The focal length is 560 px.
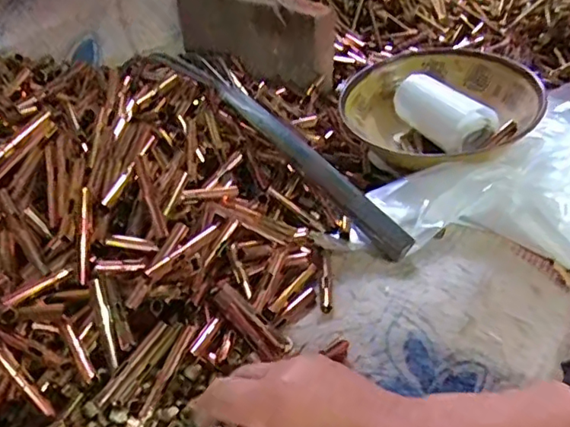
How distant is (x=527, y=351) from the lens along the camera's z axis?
424mm

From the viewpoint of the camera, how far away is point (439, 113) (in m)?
0.554

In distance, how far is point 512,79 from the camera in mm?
577

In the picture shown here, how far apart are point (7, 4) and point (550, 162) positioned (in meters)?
0.594

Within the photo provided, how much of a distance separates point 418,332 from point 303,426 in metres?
0.151

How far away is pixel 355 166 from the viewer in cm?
57.9

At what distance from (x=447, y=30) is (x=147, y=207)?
57.2 centimetres

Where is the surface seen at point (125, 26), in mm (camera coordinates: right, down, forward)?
(-213, -249, 747)

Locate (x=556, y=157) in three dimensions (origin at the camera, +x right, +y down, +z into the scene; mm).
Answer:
(261, -54, 539)

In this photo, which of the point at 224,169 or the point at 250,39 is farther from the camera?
the point at 250,39

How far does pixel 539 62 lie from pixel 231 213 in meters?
0.554

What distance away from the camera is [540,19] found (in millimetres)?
787

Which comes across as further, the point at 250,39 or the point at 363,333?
the point at 250,39

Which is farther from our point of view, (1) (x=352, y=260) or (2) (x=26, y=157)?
(1) (x=352, y=260)

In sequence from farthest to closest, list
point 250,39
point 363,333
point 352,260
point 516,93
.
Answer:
point 250,39 > point 516,93 > point 352,260 > point 363,333

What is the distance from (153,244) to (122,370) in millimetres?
88

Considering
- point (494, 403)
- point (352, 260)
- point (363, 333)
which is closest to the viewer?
point (494, 403)

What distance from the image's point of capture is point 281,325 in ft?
1.352

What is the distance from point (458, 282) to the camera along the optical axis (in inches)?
17.48

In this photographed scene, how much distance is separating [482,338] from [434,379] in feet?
0.201

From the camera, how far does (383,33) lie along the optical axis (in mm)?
849

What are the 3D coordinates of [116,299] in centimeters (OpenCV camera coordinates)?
(-11.7, 6.0, 38.8)

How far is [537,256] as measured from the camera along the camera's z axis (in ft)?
1.623
